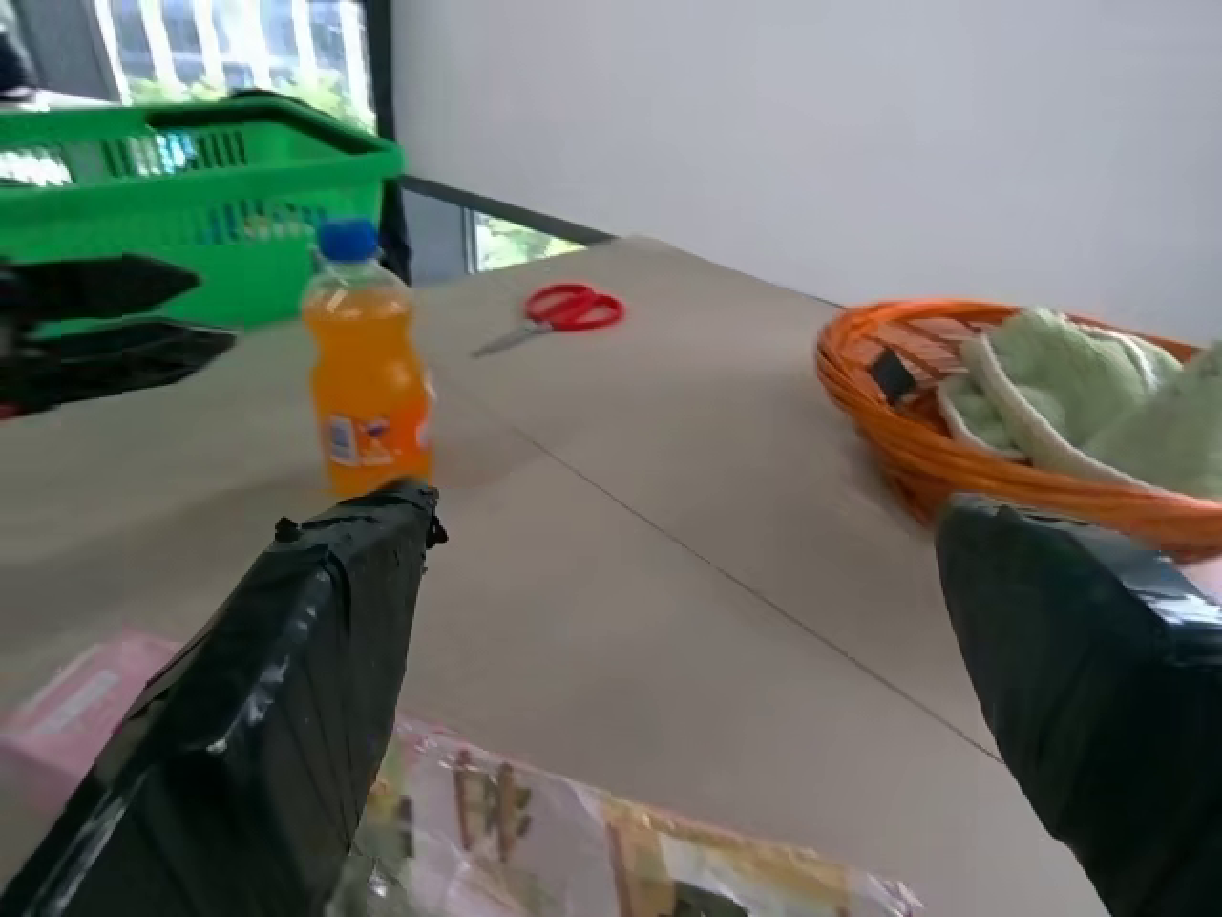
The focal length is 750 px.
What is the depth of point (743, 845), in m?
0.21
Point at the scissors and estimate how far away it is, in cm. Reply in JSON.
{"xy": [566, 306], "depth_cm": 63.9}
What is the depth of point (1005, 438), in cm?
41.6
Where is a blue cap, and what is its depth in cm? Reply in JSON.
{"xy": [346, 239], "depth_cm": 34.6}
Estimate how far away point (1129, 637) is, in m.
0.07
